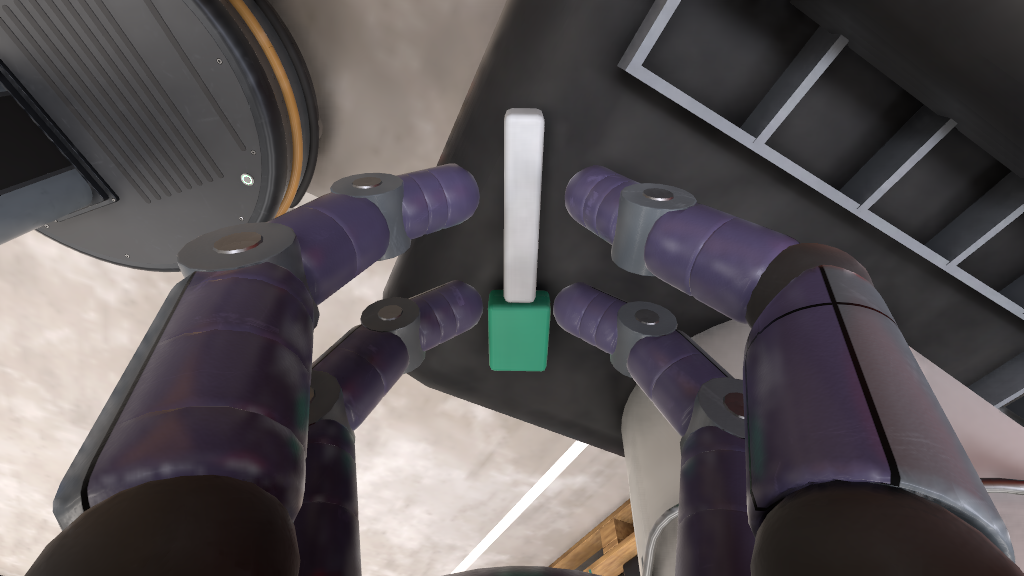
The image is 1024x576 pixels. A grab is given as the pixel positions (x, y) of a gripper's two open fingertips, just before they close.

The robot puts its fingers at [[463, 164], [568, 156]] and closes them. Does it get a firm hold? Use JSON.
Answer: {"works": false, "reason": "off_balance"}

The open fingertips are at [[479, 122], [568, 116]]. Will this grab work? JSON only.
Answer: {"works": false, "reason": "off_balance"}

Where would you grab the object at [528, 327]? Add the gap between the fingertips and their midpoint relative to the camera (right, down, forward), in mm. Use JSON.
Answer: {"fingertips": [[484, 251], [559, 252]], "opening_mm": 37, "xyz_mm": [5, -18, 211]}

